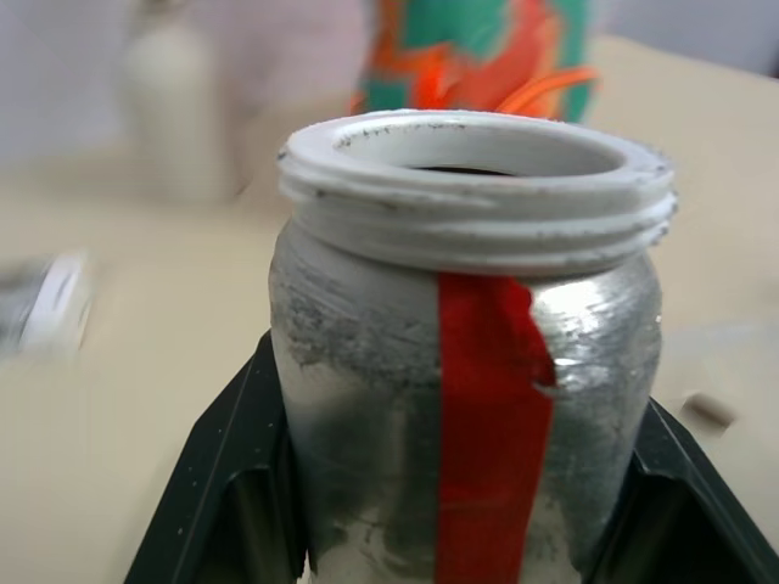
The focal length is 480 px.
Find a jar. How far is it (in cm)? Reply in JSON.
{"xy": [360, 215], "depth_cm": 5.2}
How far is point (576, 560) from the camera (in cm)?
6.1
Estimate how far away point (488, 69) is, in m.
0.275
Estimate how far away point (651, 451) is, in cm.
6.2
